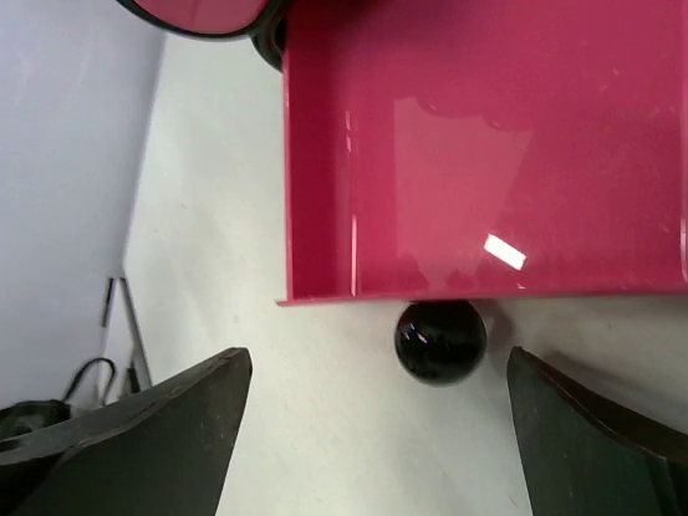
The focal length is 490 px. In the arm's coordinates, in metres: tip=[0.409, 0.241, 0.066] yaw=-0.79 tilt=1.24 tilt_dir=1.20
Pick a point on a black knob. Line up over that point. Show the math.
Black knob: pixel (441, 336)
Going straight down, the gripper lands at: (412, 361)
Error right in the image ≈ 0.011 m
Error up in the image ≈ 0.008 m
Image right, in the arm's axes = (cos(yaw), sin(yaw)) = (cos(-0.79), sin(-0.79)) = (0.704, -0.710)
Image up, in the arm's axes = (-sin(yaw), cos(yaw)) = (0.710, 0.704)
Move = error right × image right + error up × image up = 0.011 × (0.704, -0.710) + 0.008 × (0.710, 0.704) = (0.013, -0.002) m
New position = tip + move = (0.409, 0.241) + (0.013, -0.002) = (0.422, 0.239) m
Distance to move = √(0.013² + (-0.002)²) = 0.013 m
Lined up already (within 0.02 m)? 0.013 < 0.02, so yes
